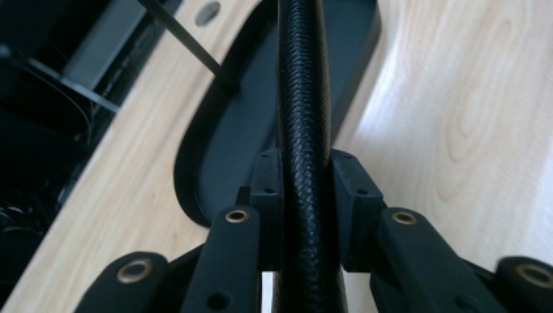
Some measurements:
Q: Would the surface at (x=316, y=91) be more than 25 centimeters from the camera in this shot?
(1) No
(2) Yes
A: 1
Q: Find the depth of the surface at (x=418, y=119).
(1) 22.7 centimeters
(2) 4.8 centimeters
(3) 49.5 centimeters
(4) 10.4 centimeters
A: 1
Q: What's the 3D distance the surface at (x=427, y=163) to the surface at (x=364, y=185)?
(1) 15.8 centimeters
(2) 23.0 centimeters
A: 1
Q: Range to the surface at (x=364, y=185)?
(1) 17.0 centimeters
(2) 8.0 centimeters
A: 2
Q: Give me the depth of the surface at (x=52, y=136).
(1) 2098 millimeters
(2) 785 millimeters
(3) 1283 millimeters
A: 3
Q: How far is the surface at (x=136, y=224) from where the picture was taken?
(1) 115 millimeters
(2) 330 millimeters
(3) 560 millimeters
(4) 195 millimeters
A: 2
